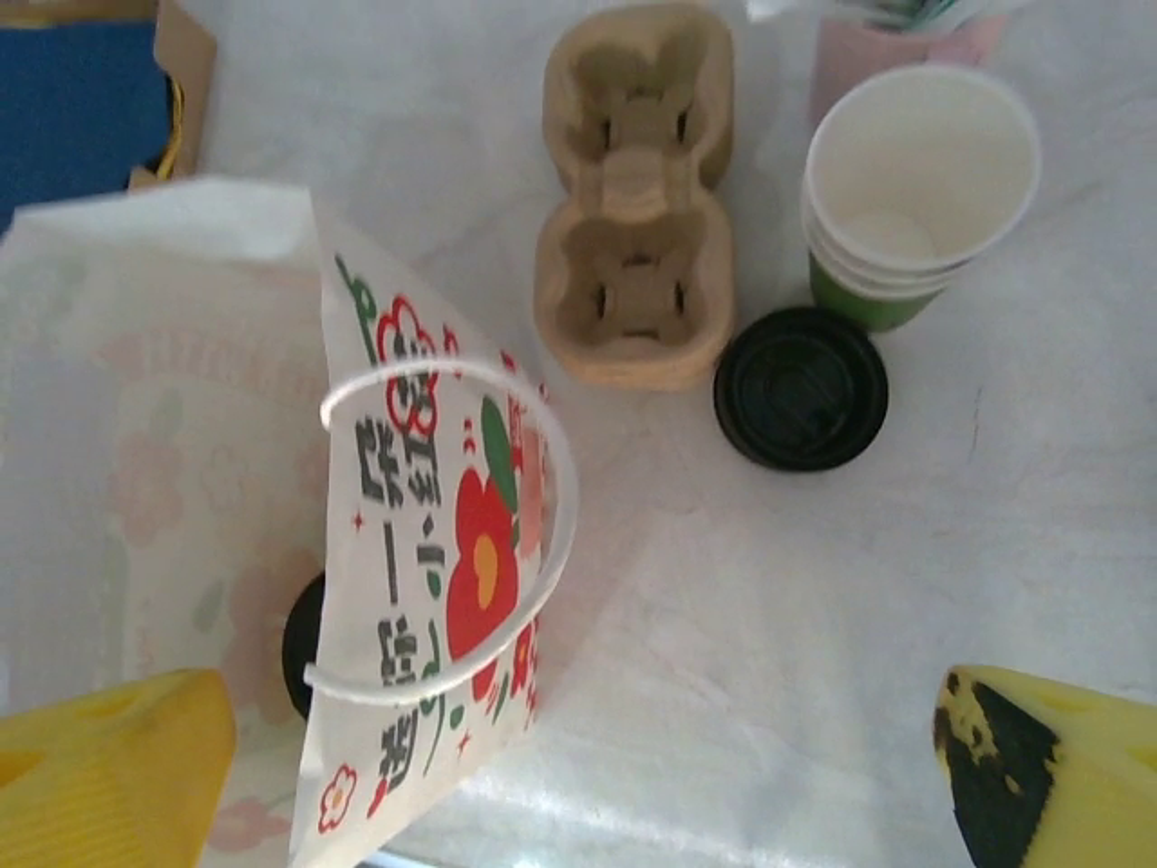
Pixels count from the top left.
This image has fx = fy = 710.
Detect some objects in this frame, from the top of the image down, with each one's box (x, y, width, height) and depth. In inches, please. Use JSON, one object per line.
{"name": "brown cardboard cup holder", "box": [0, 0, 217, 190], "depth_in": 21.4}
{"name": "brown cardboard cup holder", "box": [535, 4, 201, 387], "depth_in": 16.4}
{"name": "pink cup", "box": [810, 16, 197, 111], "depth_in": 14.1}
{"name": "white paper cup", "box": [804, 65, 237, 212], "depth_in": 13.3}
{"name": "white paper bag", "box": [0, 179, 577, 689], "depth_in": 13.8}
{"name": "white paper cup", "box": [801, 195, 168, 100], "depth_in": 11.8}
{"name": "white paper cup", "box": [804, 224, 160, 76], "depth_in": 12.1}
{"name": "black plastic lid", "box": [714, 307, 174, 165], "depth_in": 15.6}
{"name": "black plastic lid", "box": [282, 573, 43, 145], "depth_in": 13.3}

